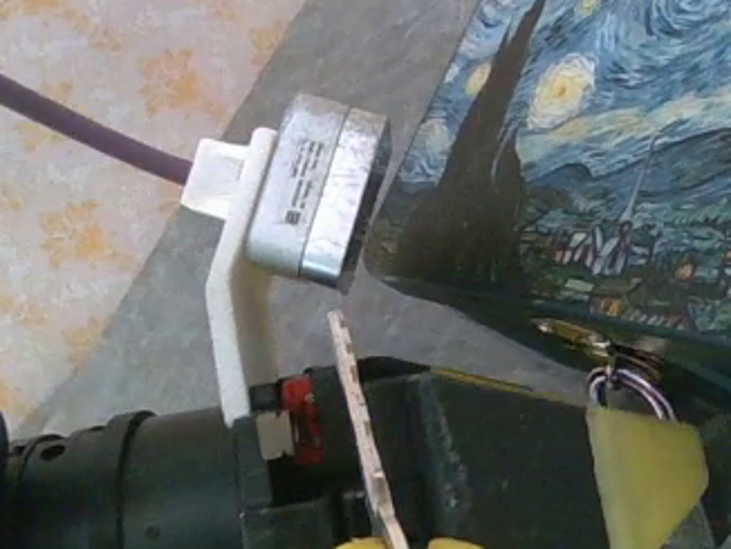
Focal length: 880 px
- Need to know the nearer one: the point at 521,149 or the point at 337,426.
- the point at 337,426
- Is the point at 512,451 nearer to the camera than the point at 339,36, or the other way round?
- the point at 512,451
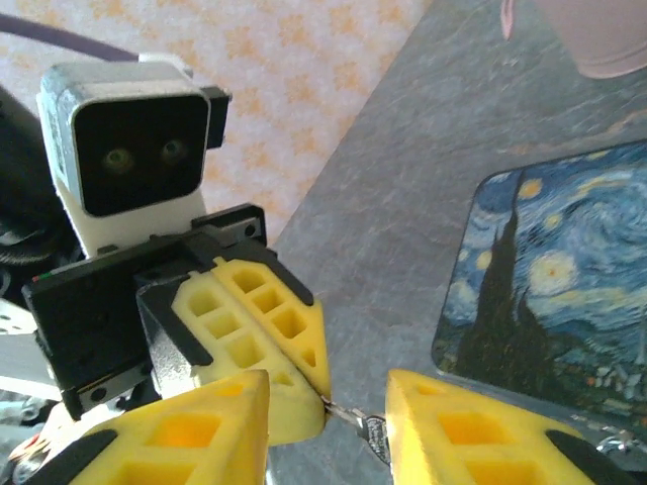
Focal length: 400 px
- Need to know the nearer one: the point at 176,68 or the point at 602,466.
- the point at 602,466
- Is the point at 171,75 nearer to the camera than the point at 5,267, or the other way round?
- the point at 171,75
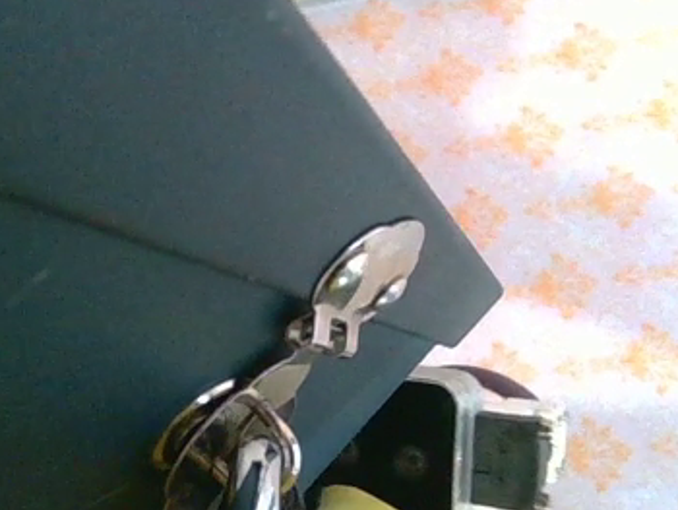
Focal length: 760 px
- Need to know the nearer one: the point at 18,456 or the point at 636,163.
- the point at 18,456
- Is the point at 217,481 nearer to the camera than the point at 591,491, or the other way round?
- the point at 217,481
